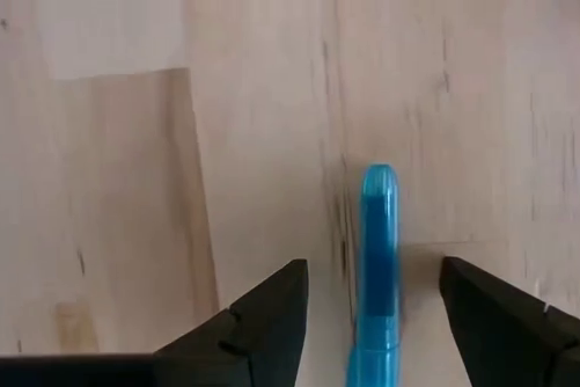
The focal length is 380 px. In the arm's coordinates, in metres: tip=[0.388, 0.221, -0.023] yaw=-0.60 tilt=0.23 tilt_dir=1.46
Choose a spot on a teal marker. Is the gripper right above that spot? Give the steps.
Teal marker: pixel (377, 267)
Spot straight below the gripper: (378, 273)
Error right in the picture ~ 0.000 m
Error up in the picture ~ 0.006 m
Picture right, in the arm's axes = (cos(yaw), sin(yaw)) = (cos(-0.60), sin(-0.60)) = (0.825, -0.565)
Picture up, in the arm's axes = (-sin(yaw), cos(yaw)) = (0.565, 0.825)
Move = error right * picture right + error up * picture up = 0.000 * (0.825, -0.565) + 0.006 * (0.565, 0.825) = (0.003, 0.005) m
Goal = tip + move = (0.388, 0.221) + (0.003, 0.005) = (0.391, 0.226) m
Length of the move = sqrt(0.003**2 + 0.005**2) = 0.006 m
Lined up (within 0.02 m)? 0.006 < 0.02, so yes
